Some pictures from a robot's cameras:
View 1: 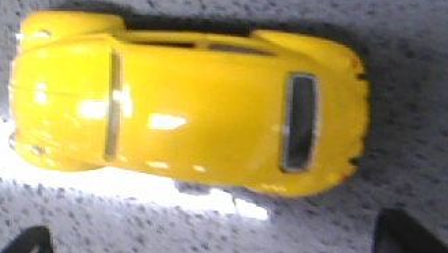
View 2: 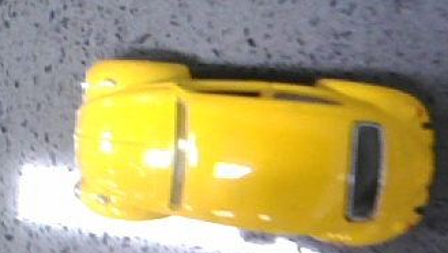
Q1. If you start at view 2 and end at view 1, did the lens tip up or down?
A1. down

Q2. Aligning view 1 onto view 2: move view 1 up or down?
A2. down

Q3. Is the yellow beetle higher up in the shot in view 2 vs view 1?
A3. no

